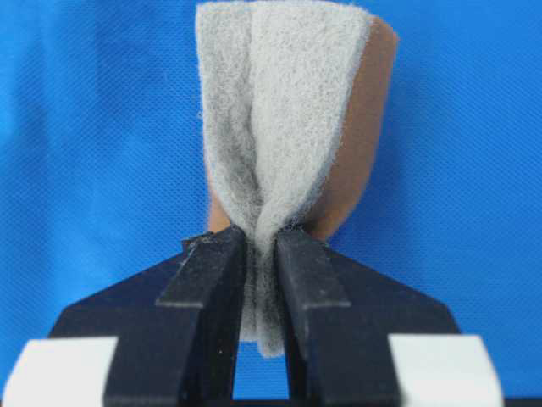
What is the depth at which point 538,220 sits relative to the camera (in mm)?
182

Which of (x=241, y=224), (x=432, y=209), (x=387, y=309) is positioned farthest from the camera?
(x=432, y=209)

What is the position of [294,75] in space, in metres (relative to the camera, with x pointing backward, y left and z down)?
(-0.153, -0.007, -0.038)

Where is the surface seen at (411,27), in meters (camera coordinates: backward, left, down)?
(-0.188, -0.049, -0.063)

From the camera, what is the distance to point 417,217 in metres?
0.18

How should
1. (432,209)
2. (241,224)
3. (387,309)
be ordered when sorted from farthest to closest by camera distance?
(432,209)
(241,224)
(387,309)

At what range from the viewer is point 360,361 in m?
0.07

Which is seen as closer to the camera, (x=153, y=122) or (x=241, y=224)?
(x=241, y=224)

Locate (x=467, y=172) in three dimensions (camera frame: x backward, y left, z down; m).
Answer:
(-0.183, -0.067, -0.013)

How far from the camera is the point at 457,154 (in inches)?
7.25

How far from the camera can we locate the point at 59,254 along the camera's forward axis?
0.19 metres

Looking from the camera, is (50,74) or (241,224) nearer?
(241,224)

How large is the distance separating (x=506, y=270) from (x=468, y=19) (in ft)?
0.28

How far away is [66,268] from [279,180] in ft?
0.27

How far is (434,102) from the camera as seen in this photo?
0.610 feet

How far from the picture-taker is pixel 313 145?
14.9 centimetres

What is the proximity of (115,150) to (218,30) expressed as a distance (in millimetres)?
57

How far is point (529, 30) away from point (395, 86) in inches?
1.94

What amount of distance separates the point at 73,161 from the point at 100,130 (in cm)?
1.4

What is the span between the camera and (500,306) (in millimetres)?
180

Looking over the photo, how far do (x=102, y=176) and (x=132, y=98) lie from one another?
2.9 cm

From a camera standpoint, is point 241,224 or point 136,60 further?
point 136,60

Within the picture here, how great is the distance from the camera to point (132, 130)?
0.19 metres
